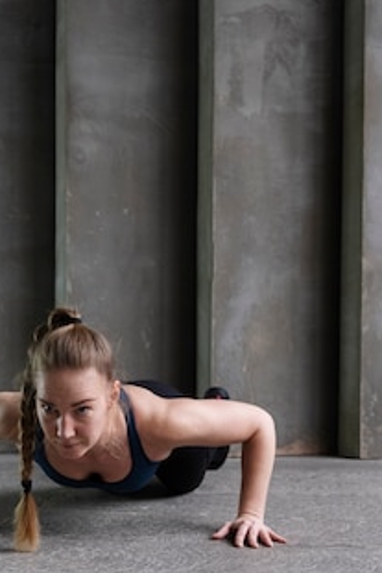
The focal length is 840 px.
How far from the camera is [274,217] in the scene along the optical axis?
21.7ft

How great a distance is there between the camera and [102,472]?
12.4 feet

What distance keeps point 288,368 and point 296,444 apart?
1.98 ft

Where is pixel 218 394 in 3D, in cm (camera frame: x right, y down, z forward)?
(17, 66, 506)

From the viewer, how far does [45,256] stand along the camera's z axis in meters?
6.85

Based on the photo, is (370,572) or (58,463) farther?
(58,463)

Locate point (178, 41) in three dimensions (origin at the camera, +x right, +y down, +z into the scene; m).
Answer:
(-0.10, -1.92, 6.95)

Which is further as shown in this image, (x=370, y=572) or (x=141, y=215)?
(x=141, y=215)

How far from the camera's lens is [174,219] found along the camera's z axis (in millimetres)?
6832

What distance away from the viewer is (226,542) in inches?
133

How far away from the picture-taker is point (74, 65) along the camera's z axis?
6.69 metres

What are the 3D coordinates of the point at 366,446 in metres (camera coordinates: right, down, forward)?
(1.34, 1.22, 6.33)

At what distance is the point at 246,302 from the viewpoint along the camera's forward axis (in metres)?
6.53

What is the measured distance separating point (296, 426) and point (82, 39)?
3.42m

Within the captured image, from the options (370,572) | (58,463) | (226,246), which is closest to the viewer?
(370,572)

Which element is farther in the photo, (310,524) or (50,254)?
(50,254)

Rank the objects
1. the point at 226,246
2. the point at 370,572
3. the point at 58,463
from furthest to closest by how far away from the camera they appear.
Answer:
the point at 226,246
the point at 58,463
the point at 370,572

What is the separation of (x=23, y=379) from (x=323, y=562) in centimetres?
132

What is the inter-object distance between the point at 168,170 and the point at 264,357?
1674mm

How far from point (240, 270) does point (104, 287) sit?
42.3 inches

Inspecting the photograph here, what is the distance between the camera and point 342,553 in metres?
3.19

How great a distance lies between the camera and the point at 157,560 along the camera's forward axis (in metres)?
3.06

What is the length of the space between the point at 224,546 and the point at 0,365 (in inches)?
147
